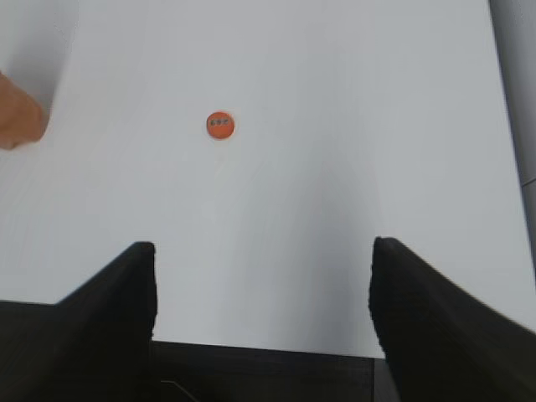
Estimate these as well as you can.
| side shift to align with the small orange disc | Left: 45 millimetres. |
